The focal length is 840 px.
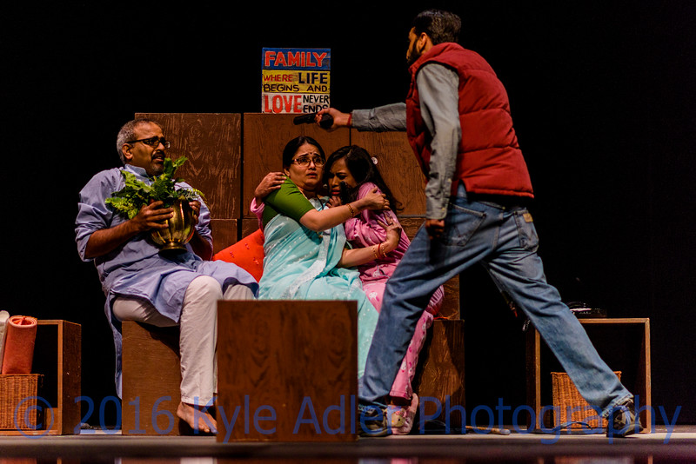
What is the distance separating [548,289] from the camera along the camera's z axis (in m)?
2.95

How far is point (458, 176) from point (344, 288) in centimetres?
84

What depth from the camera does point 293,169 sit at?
3916mm

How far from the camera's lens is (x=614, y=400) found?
289cm

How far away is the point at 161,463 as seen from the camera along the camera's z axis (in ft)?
7.30

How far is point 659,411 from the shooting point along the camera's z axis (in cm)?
448

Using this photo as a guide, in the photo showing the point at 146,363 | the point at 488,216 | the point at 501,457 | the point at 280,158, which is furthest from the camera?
the point at 280,158

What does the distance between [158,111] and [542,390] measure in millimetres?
2591

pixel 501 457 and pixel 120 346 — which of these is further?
pixel 120 346

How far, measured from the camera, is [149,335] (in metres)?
3.51

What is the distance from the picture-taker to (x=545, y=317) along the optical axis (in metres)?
2.93

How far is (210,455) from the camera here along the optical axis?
2.36 metres

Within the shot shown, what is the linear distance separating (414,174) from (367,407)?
1524 millimetres

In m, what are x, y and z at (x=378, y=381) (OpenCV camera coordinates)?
(0.11, 0.52, 2.95)

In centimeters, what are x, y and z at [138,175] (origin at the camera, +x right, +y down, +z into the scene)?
(-93, -25, 371)

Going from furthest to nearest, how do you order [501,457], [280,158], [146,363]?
[280,158], [146,363], [501,457]

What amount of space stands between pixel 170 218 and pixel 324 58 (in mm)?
1292

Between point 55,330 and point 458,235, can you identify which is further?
point 55,330

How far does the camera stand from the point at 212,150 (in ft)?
13.6

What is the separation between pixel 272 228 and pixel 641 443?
1775mm

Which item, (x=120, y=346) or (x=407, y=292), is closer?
(x=407, y=292)

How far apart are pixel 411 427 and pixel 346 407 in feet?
3.39

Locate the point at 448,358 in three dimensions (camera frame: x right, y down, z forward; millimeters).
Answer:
(448, 564, 3730)
